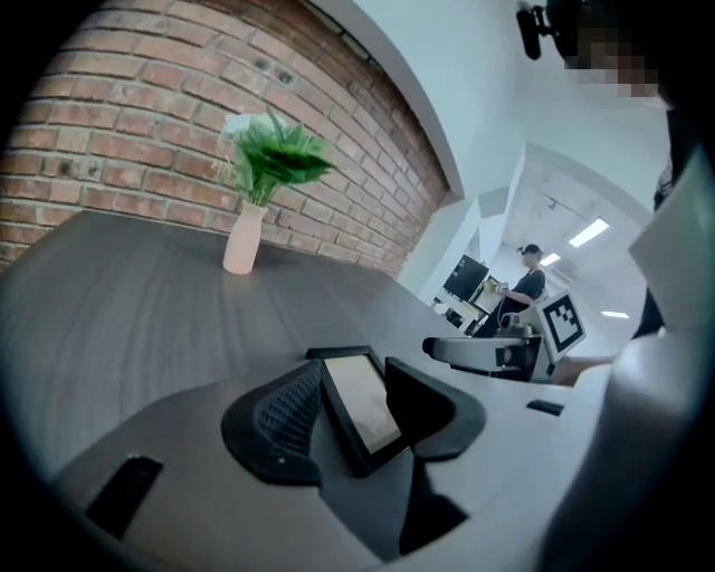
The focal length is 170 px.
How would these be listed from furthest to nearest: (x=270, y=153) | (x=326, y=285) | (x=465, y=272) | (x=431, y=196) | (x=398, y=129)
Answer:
(x=465, y=272), (x=431, y=196), (x=398, y=129), (x=326, y=285), (x=270, y=153)

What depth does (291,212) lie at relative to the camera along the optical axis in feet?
1.56

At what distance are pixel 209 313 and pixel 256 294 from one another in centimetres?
8.9

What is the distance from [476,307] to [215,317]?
2.47 meters

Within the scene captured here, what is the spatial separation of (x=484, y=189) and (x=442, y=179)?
10.59 inches

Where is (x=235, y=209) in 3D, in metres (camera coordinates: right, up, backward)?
(-0.316, 0.189, -0.369)

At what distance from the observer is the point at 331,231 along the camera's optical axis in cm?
61.1

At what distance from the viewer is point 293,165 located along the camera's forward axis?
0.19 m

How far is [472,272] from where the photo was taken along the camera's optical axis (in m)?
1.71

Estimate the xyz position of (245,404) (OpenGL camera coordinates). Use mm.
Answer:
(-41, -46, -47)

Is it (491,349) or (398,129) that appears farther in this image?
(398,129)

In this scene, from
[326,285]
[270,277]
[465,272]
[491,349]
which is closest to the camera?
[491,349]

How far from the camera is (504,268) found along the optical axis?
383.6 centimetres

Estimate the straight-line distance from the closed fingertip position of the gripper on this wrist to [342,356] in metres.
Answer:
0.14

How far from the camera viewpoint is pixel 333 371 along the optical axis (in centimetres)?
20.0

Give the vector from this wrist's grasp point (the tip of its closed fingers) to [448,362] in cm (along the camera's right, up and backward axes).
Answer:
(8.9, -3.2, -4.2)

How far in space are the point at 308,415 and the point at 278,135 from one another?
1.052 feet

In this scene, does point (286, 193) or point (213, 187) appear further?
point (286, 193)

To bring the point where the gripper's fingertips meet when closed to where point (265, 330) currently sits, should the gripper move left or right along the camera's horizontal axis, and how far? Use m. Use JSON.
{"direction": "left", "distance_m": 0.130}

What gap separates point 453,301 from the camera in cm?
148.0

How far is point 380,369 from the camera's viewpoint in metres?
0.23

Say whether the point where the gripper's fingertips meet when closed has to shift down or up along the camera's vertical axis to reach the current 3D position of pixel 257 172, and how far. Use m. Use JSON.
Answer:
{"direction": "up", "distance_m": 0.214}

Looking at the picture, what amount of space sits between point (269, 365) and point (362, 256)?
68.7 centimetres

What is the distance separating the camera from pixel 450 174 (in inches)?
29.45

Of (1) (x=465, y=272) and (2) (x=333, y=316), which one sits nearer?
(2) (x=333, y=316)

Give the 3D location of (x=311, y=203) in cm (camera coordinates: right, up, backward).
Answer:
(-14.1, 24.8, -50.2)

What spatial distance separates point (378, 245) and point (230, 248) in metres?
0.68
